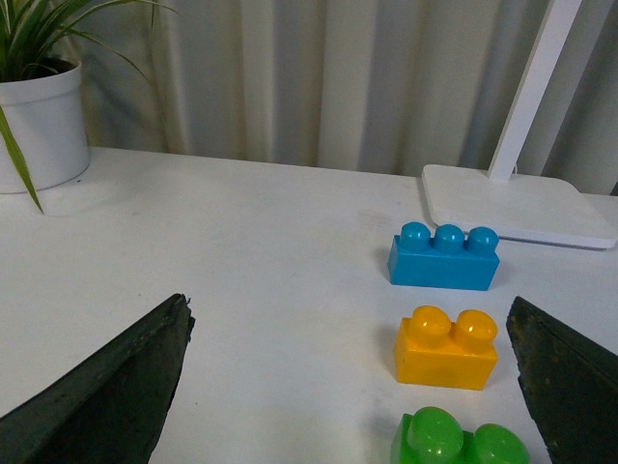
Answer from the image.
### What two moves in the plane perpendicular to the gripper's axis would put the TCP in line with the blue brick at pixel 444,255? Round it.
12 cm right, then 13 cm down

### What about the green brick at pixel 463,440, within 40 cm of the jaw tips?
Yes

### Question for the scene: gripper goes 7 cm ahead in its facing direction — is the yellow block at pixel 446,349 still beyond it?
Yes

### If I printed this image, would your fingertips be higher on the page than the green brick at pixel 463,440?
Yes

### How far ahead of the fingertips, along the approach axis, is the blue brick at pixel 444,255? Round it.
22 cm

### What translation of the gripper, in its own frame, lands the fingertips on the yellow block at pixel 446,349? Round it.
9 cm right, then 13 cm down, then 11 cm forward

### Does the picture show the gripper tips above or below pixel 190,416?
Above

